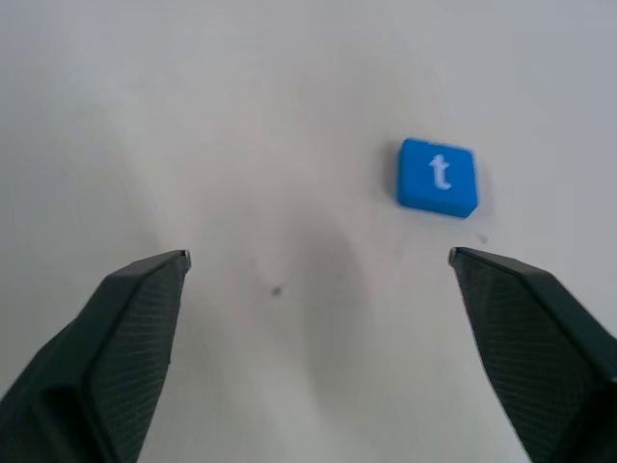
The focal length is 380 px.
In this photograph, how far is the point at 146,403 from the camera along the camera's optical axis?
0.243ft

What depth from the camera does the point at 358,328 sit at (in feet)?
0.437

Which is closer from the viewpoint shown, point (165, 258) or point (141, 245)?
point (165, 258)

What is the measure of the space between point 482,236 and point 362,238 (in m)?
0.049

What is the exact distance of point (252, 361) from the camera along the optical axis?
12.5cm

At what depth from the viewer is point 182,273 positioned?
0.100 m

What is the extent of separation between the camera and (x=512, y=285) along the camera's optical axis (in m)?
0.074

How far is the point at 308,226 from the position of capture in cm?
15.3

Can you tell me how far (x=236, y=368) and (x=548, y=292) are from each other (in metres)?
0.092

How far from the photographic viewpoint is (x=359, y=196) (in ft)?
0.530

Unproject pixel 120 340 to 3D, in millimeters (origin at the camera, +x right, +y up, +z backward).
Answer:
(-31, -18, -63)

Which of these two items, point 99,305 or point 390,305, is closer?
point 99,305

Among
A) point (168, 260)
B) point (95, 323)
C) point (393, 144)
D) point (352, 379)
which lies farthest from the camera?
point (393, 144)

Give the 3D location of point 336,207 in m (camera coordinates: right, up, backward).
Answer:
(0.014, 0.010, -0.158)

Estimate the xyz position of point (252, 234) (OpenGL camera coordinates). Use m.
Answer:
(-0.020, -0.001, -0.149)

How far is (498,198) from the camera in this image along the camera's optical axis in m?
0.165

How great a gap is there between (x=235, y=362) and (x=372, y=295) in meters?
0.054

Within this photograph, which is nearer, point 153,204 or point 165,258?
point 165,258

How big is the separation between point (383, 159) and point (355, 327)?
0.078 meters

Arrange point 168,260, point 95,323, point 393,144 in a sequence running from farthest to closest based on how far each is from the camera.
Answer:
1. point 393,144
2. point 168,260
3. point 95,323

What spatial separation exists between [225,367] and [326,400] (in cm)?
3.4

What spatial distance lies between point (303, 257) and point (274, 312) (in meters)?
0.025

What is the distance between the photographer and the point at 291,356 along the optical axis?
0.126 m
